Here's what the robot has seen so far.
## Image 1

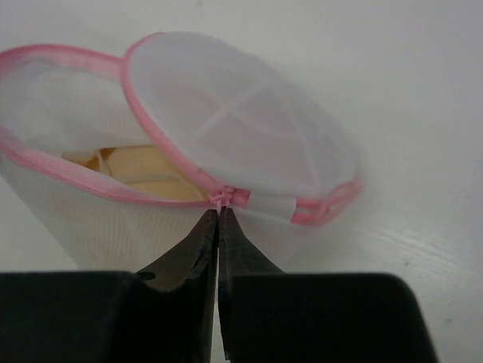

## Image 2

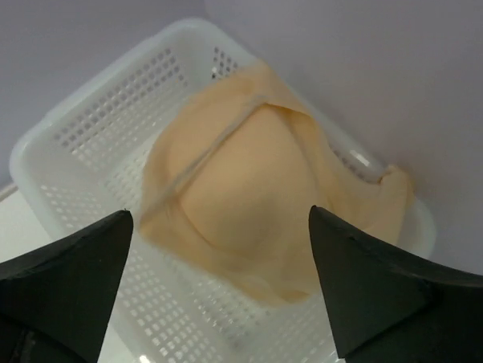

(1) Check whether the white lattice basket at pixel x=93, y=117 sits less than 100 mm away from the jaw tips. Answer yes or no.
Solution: no
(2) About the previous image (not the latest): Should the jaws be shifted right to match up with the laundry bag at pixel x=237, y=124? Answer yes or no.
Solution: yes
